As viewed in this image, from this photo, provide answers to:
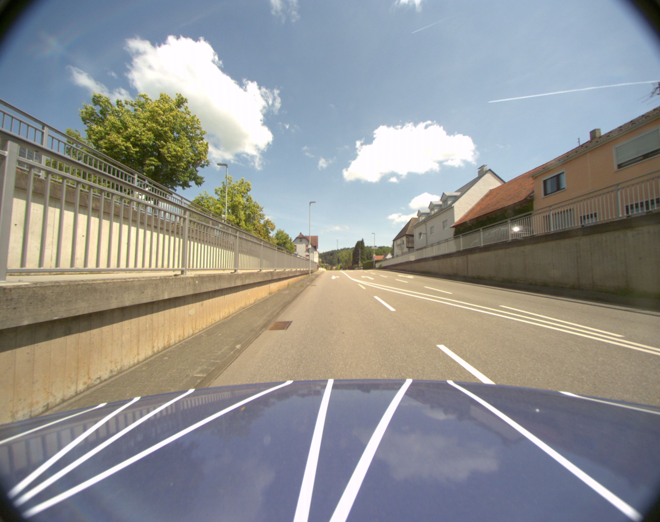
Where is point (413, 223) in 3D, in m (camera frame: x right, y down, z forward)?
(18.07, -8.79, 50.75)

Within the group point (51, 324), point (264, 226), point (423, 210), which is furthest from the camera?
point (423, 210)

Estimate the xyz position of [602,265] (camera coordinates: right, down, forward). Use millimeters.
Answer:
(9879, 81, 8434)

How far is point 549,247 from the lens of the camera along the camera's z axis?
1051cm

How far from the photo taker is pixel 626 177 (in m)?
13.4

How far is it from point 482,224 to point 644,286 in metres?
19.6

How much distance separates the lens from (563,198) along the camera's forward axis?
16938mm

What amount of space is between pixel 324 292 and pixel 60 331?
1108cm

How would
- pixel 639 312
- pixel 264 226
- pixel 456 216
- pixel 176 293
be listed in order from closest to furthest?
pixel 176 293 → pixel 639 312 → pixel 456 216 → pixel 264 226

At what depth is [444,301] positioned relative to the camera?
30.0 feet

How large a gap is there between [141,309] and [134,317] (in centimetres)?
13

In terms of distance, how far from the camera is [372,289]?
14.0 meters

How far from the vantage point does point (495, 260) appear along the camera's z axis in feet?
46.1

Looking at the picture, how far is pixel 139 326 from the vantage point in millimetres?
3285

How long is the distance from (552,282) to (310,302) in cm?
1080

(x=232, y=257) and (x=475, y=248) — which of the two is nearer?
(x=232, y=257)

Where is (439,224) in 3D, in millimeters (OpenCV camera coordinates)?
(16250, -5854, 34658)

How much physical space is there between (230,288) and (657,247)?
12560 mm

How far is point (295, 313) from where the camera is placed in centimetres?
785

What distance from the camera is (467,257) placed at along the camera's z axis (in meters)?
16.9

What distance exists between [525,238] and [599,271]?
363cm

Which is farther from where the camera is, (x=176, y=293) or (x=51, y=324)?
(x=176, y=293)

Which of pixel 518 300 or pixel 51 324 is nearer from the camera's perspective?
pixel 51 324
